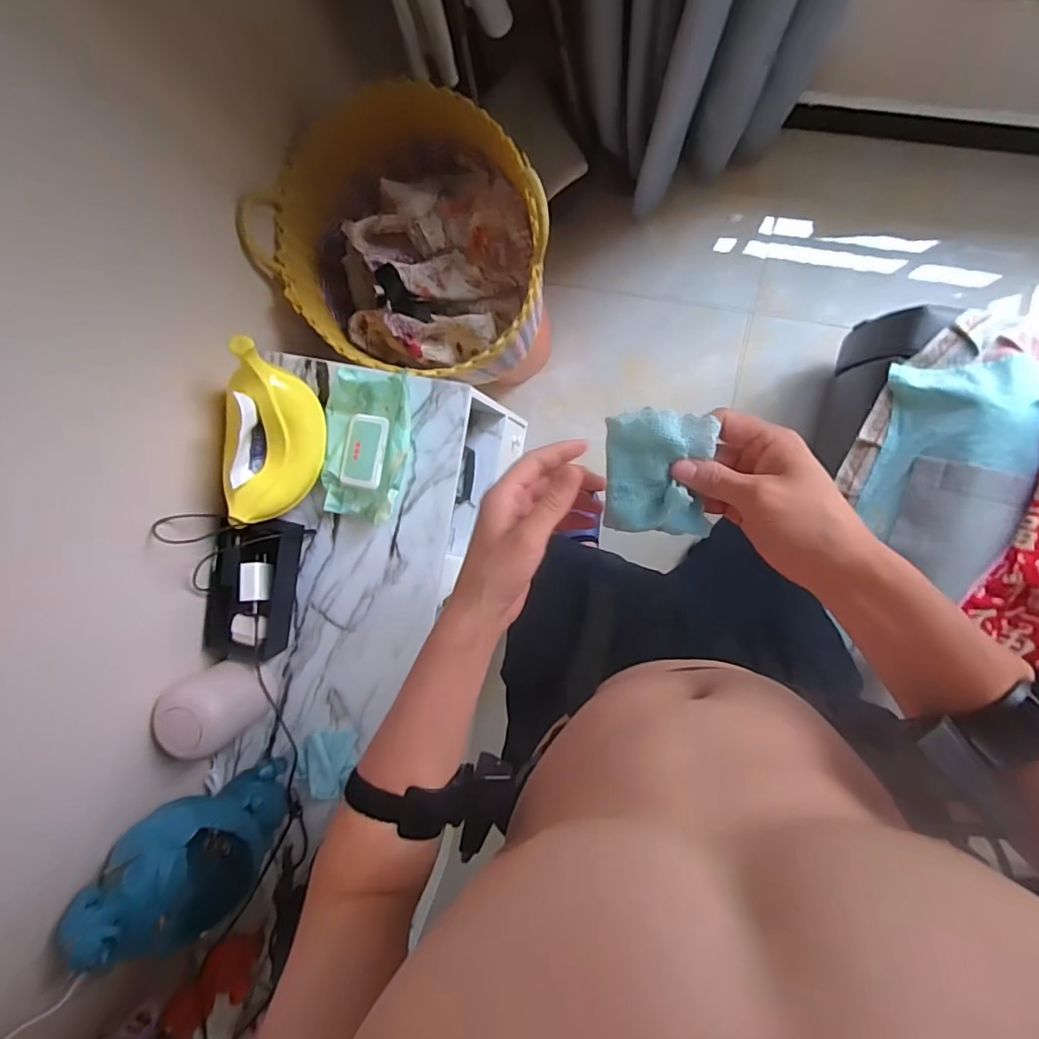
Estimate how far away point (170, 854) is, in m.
0.615
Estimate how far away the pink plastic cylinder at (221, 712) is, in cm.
72.0
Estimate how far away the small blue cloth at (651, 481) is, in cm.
37.9
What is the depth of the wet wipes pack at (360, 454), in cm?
72.3
